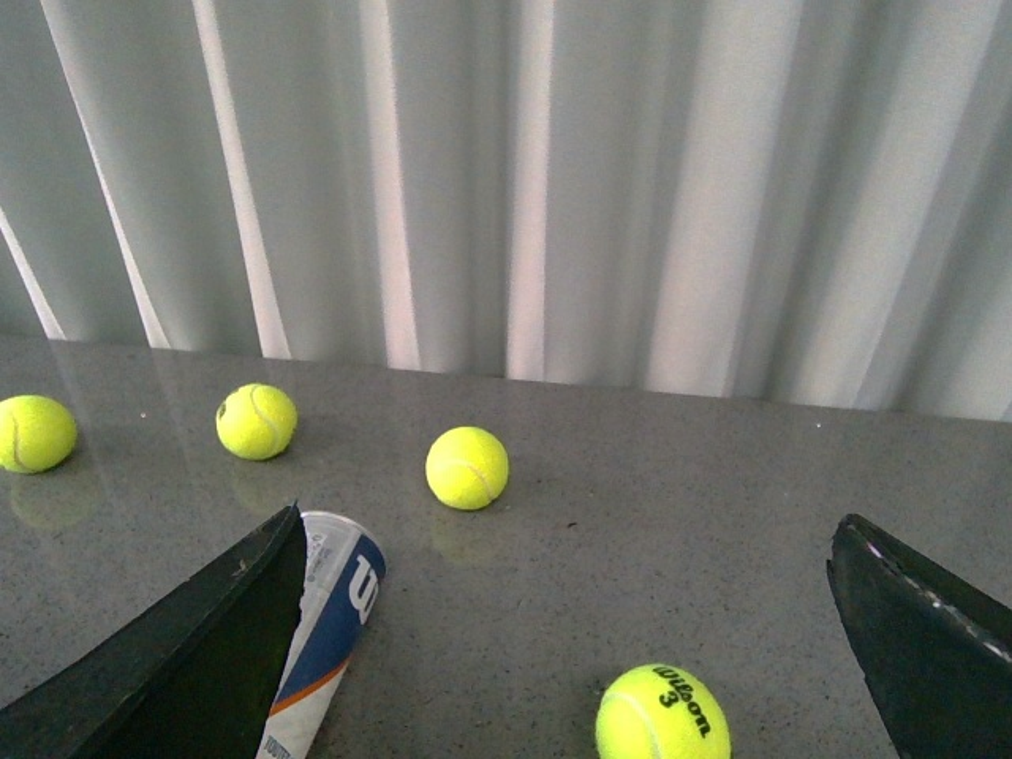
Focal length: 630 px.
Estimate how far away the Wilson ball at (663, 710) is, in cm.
31.2
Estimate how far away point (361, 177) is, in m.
0.641
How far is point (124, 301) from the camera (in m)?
0.738
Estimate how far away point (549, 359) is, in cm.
69.6
